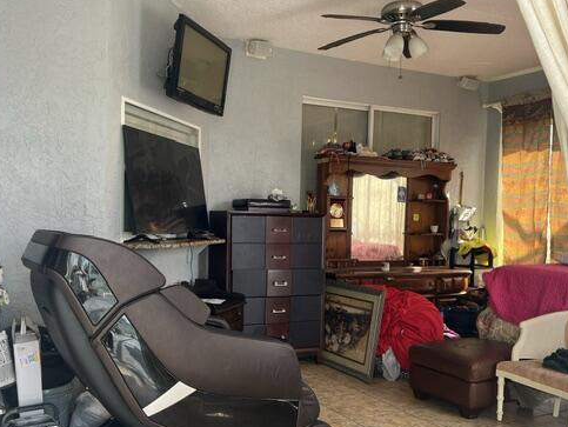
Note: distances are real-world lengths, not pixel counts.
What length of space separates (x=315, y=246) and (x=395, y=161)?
1536mm

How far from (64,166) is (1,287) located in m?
0.79

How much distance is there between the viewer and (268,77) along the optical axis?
17.1 ft

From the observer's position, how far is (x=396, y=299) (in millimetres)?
4489

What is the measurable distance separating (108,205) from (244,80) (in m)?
2.36

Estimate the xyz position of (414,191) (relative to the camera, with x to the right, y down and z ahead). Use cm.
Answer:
(145, -24, 600)

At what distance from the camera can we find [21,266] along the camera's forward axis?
287cm

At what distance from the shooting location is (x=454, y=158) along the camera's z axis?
21.1 feet

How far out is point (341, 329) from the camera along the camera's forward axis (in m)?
4.59

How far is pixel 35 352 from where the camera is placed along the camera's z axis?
244cm

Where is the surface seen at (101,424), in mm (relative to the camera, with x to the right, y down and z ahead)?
(-947, 1094, 2647)

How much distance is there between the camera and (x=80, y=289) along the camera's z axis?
1.87 m

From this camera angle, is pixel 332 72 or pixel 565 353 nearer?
pixel 565 353

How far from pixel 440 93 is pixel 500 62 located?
729 millimetres

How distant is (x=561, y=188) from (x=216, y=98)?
148 inches

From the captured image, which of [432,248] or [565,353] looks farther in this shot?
[432,248]

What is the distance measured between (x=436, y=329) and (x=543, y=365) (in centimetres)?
115

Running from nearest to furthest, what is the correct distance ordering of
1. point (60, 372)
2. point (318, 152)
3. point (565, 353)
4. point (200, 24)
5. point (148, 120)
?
point (60, 372) → point (565, 353) → point (148, 120) → point (200, 24) → point (318, 152)

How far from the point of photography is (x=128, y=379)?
6.48ft

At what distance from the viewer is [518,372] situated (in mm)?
3192

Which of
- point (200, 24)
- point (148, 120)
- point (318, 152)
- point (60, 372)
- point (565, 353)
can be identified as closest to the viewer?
point (60, 372)

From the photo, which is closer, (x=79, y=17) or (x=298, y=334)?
(x=79, y=17)

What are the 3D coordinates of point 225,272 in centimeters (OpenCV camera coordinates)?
(-49, 49, 435)
